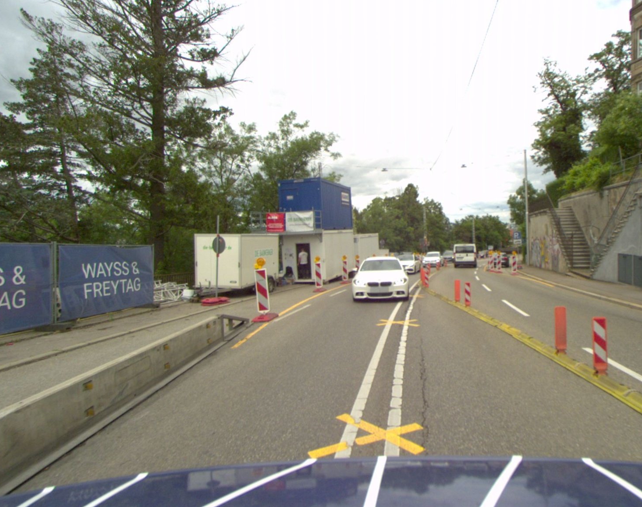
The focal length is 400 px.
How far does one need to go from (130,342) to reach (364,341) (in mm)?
5168

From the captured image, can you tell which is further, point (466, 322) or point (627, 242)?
point (627, 242)

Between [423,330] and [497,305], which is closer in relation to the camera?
[423,330]

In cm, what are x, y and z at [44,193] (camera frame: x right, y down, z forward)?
(-1032, -231, 1734)

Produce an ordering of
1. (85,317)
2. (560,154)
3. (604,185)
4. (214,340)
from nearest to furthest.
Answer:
(214,340)
(85,317)
(604,185)
(560,154)

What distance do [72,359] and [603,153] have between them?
2635 centimetres

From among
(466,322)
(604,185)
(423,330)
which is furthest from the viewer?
(604,185)

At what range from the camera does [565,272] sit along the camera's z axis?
20460 millimetres

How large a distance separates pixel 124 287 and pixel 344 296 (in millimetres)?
7386

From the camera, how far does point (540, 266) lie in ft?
92.0

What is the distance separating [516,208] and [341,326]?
3602cm

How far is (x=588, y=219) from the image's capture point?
2050 centimetres

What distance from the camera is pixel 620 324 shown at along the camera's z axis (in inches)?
307

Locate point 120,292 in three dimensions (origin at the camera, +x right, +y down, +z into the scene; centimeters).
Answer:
(-529, 108, 1197)

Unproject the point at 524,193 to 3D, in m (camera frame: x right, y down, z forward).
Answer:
(21.69, -6.35, 39.14)

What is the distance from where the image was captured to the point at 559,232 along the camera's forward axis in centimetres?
2179

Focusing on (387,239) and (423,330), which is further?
(387,239)

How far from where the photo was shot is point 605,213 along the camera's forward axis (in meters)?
17.9

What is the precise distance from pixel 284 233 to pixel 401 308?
427 inches

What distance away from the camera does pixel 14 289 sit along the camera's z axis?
906cm

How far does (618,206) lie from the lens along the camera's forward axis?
644 inches

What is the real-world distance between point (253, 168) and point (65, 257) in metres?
18.7

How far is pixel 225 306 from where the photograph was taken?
14.3 metres
